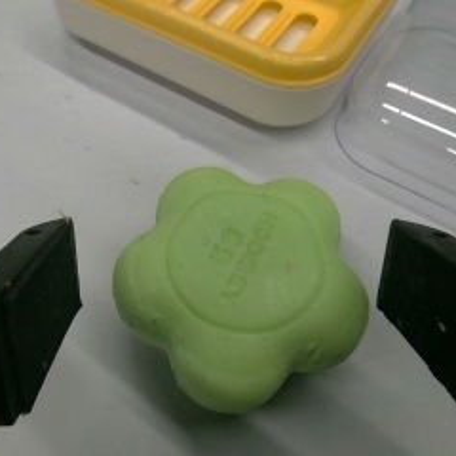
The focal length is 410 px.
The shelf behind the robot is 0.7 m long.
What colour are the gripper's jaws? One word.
Black

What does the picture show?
A green flower-shaped soap sits on a pale surface between two gripper jaws, with a yellow and white dish and a clear plastic piece behind it.

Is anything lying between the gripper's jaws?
Yes, there is.

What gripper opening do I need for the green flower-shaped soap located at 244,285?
60 mm

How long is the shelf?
0.7 m

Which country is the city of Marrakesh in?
Marrakesh is in Morocco.

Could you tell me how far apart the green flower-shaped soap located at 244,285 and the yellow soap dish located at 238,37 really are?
87 mm

